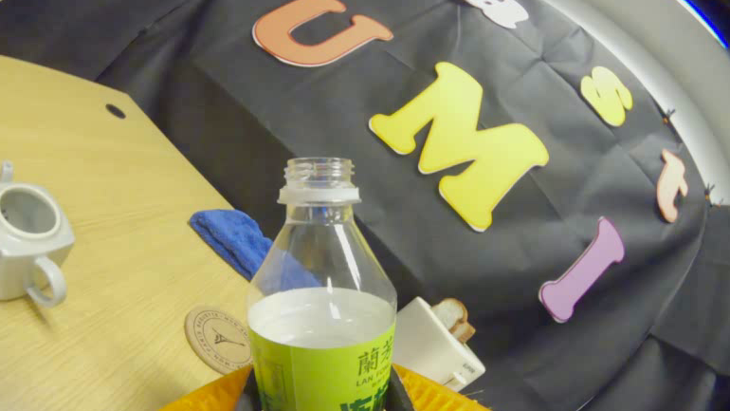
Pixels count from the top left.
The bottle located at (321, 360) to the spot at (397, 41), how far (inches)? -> 35.0 in
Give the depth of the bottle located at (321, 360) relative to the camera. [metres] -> 0.085 m, roughly.
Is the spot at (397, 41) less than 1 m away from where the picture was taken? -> Yep
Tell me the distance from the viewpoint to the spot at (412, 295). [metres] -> Maybe 0.621 m.
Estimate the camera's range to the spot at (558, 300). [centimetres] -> 59.8 cm or so.
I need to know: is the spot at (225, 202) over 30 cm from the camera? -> Yep
